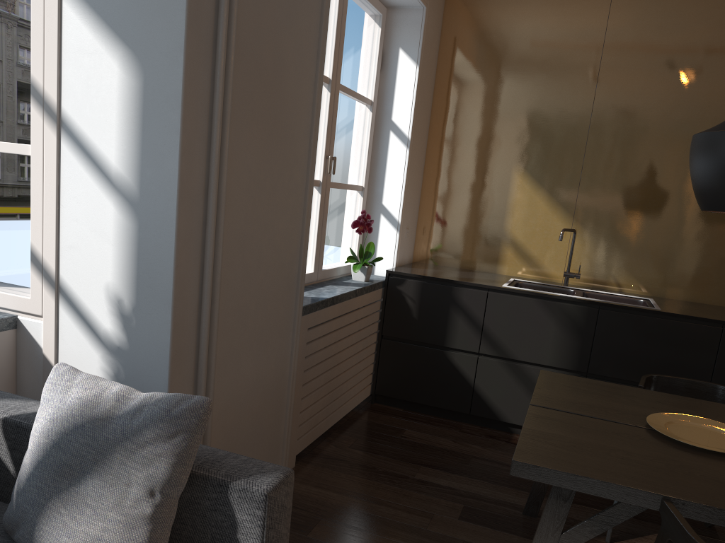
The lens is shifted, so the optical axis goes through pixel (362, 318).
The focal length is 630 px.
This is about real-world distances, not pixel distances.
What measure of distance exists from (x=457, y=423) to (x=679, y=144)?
2.22 meters

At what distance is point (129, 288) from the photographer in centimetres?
197

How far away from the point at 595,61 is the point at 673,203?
1.03 m

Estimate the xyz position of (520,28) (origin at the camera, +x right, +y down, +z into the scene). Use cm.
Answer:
(103, -190, 410)

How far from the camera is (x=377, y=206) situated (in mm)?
4121

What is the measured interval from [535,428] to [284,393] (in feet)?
4.05

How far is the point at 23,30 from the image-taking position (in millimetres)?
46603

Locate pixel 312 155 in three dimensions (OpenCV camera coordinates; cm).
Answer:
(-21, -69, 266)

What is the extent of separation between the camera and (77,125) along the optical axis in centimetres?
195

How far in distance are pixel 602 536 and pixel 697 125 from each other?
2.62 meters

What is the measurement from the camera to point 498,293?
371 cm

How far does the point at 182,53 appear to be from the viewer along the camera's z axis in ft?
5.86

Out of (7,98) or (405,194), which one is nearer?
(405,194)

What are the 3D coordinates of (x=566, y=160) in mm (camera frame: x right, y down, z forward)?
(1342, -1046, 4128)

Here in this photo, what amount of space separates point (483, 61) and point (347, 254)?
18.6 metres

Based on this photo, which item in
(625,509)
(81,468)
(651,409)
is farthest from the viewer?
(651,409)

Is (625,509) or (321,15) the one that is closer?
(625,509)

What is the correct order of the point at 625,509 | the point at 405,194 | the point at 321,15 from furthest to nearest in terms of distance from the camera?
the point at 405,194 → the point at 321,15 → the point at 625,509

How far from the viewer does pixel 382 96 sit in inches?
157

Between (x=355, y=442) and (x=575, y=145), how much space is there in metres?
2.41

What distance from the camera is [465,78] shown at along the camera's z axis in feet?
14.0

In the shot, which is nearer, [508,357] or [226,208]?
[226,208]

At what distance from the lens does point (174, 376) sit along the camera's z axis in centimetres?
200
